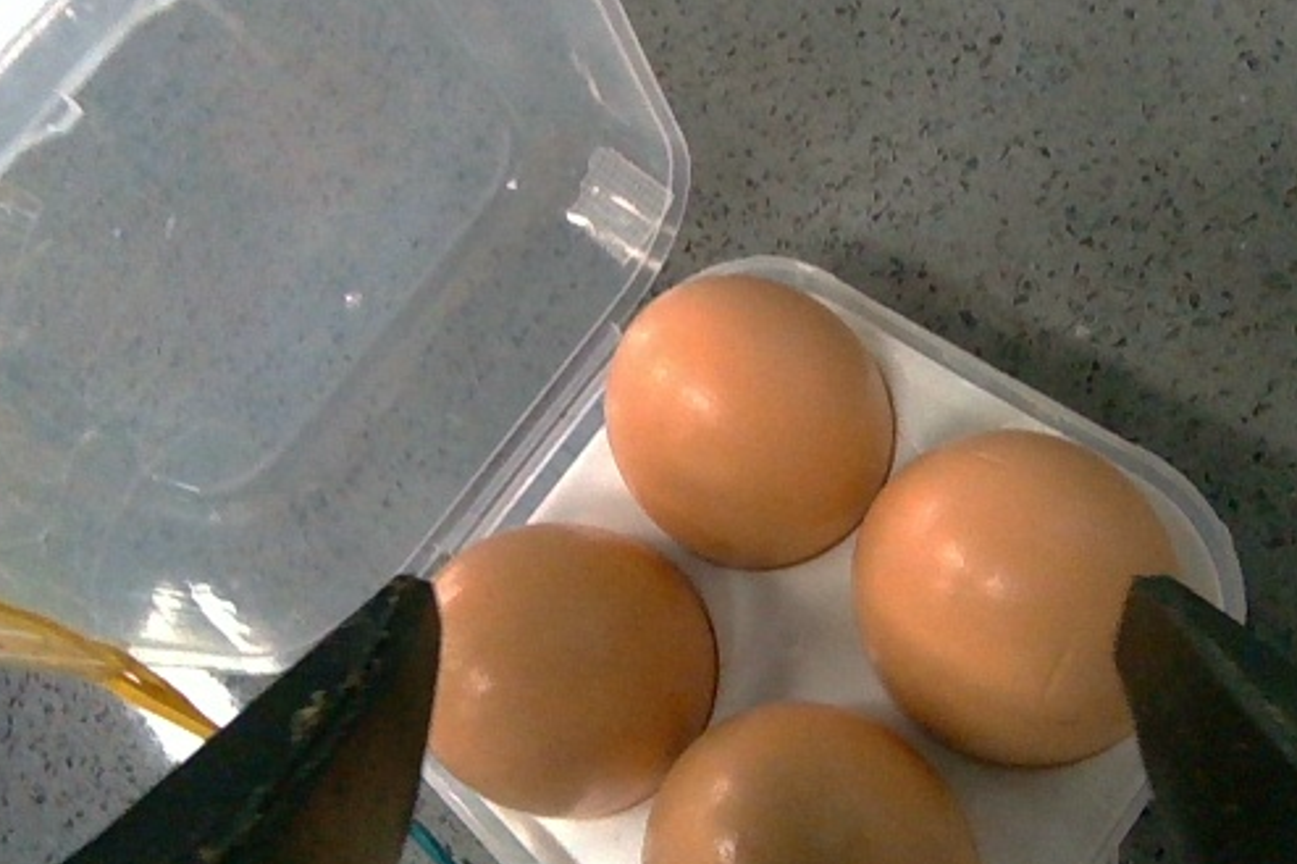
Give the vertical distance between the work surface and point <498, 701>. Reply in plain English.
It's 2.3 inches up.

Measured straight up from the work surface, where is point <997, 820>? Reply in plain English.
It's 1.3 inches up.

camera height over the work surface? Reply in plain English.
It's 7.2 inches up.

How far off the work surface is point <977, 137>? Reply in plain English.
It's 0.0 inches up.

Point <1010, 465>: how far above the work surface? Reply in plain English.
It's 2.3 inches up.

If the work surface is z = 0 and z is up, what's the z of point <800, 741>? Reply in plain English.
Its height is 2.1 inches.

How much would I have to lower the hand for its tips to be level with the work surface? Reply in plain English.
The tips are 3.4 inches up.

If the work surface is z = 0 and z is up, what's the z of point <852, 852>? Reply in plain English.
Its height is 2.2 inches.

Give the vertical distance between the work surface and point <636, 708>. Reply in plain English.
Its height is 1.9 inches.

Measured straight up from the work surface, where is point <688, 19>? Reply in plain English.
It's 0.0 inches up.

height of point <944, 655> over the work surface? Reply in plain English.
Its height is 2.1 inches.

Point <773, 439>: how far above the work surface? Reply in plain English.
It's 2.1 inches up.

